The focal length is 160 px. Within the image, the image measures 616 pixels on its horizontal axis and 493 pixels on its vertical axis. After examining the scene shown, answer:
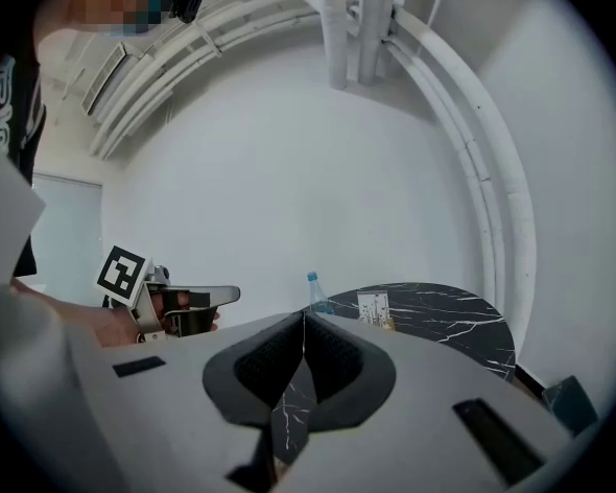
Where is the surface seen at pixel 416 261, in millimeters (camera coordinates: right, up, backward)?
(576, -86, -748)

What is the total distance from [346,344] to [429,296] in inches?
24.84

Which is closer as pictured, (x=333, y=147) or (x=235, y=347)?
(x=235, y=347)

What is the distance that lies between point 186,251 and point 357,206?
117.7 centimetres

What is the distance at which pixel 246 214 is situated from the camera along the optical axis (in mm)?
877

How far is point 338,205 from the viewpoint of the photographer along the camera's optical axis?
2.641 feet

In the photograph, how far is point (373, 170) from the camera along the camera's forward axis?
75.5cm

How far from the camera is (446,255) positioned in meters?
0.71

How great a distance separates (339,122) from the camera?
0.76m

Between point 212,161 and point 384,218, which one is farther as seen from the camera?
point 212,161

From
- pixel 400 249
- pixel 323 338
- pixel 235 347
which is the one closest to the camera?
pixel 235 347

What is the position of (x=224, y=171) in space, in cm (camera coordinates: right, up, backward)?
(-53.7, 47.8, -88.5)

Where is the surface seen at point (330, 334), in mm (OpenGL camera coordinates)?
(13, -52, -86)

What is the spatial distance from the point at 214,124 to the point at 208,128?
0.06m

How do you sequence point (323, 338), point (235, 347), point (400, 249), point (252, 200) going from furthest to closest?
1. point (252, 200)
2. point (400, 249)
3. point (323, 338)
4. point (235, 347)

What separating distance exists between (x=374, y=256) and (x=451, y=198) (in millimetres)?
560

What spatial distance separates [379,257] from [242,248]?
76.9 centimetres

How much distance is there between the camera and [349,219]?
803 mm

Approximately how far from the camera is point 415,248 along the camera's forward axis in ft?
2.44

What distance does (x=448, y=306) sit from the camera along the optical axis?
395 millimetres

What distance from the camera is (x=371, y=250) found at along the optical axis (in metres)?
0.79

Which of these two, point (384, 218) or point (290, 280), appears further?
point (290, 280)

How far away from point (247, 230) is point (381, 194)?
76.8 centimetres
